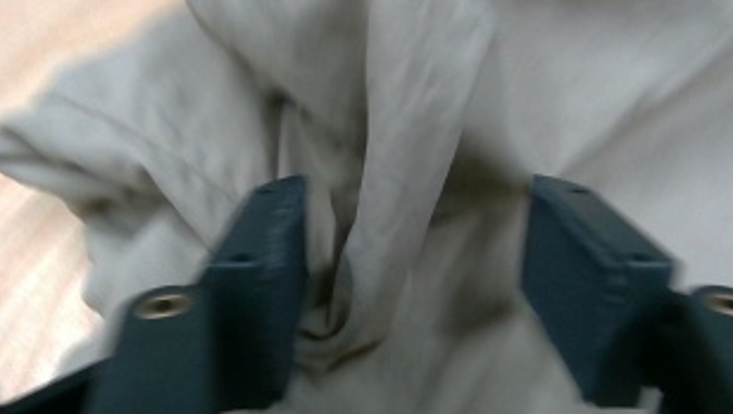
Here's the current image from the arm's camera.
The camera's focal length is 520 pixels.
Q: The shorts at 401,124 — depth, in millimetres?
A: 94
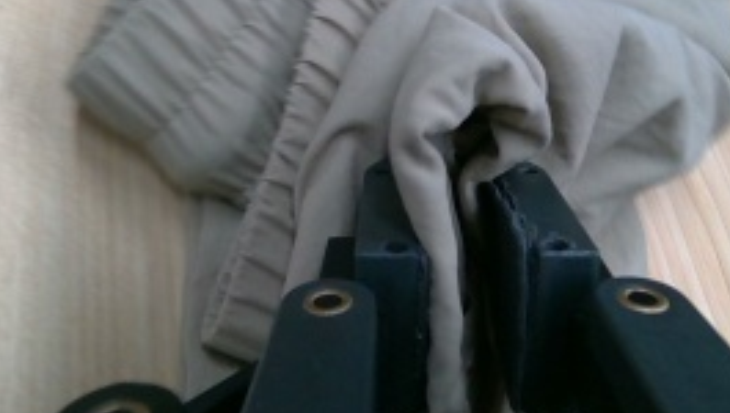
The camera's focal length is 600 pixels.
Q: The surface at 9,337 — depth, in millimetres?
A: 100
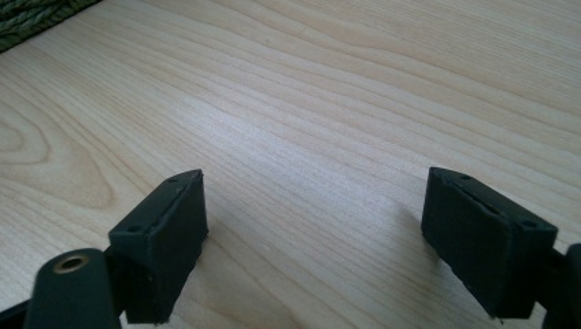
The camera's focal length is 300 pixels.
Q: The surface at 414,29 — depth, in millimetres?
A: 158
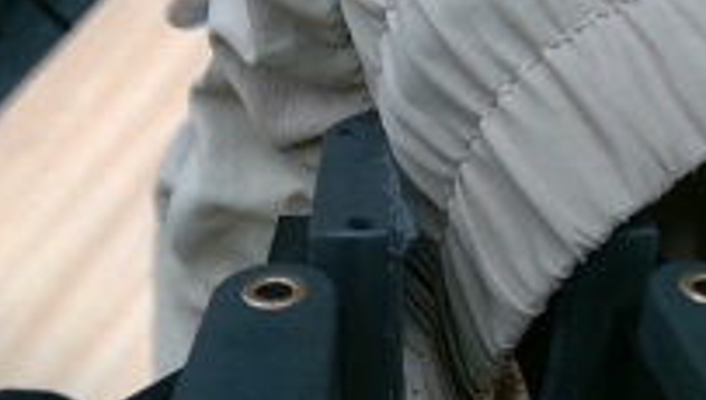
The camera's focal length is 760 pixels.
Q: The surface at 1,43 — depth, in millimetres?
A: 1912
